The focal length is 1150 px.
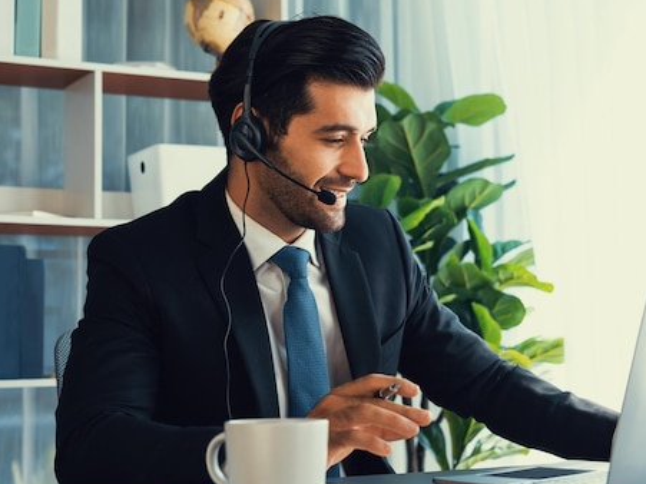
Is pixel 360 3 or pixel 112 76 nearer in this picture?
pixel 112 76

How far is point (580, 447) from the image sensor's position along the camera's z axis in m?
1.49

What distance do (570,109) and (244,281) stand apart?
62.2 inches

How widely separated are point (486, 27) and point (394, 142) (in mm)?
499

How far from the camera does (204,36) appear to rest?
113 inches

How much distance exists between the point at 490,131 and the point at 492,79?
0.15 meters

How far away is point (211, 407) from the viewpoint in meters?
1.54

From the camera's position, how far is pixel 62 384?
1.61 m

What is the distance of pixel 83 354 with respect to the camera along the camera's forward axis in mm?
1440

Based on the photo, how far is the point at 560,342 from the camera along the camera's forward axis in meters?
2.89

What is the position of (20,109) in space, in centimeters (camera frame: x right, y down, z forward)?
(-82, -36, 313)

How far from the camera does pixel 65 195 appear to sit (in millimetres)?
2925

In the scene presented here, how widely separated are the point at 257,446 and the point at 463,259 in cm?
238

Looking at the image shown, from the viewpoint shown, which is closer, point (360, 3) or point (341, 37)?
point (341, 37)

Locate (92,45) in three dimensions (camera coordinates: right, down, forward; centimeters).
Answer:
(-65, -55, 324)

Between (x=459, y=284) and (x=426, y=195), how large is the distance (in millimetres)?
313

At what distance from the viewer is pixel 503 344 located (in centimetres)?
320

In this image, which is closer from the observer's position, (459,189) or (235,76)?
(235,76)

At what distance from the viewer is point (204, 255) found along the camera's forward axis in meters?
1.60

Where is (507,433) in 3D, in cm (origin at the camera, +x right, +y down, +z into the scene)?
(26, 27, 162)

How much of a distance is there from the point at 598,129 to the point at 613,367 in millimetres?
582

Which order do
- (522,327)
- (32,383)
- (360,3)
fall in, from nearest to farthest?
(32,383) → (522,327) → (360,3)

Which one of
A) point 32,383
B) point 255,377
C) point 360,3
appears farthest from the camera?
point 360,3
